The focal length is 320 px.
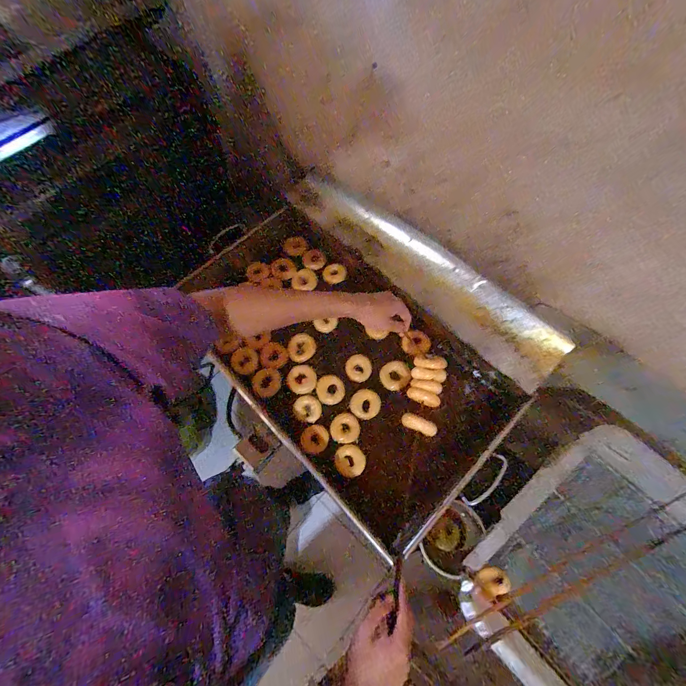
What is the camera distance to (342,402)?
83.0 cm

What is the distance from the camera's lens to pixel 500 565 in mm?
688

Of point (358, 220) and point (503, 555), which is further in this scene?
point (358, 220)

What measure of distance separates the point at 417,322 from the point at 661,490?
2.004 ft

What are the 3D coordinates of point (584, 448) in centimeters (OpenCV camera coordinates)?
(51.3, 22.5, 67.7)

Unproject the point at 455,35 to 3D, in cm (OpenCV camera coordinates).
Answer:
(16.4, -44.9, 46.4)

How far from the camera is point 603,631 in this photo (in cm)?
63.4

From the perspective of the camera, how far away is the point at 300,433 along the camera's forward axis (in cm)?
79.9

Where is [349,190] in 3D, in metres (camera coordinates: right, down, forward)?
(0.016, -0.394, 0.820)

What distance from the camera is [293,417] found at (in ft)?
2.67

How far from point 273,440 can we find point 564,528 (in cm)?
73.2

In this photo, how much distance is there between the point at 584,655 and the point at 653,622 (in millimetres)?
151

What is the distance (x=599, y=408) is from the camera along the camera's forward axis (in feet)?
2.24

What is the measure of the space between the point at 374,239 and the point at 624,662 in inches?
41.08

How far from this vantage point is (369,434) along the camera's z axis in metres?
0.80

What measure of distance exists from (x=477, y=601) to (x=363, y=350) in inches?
22.86

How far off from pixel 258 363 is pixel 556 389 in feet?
2.39

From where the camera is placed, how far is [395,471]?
0.76 m

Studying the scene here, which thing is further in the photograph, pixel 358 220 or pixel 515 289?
pixel 358 220

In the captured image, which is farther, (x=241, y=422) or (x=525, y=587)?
(x=241, y=422)

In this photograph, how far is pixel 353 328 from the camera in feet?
3.00
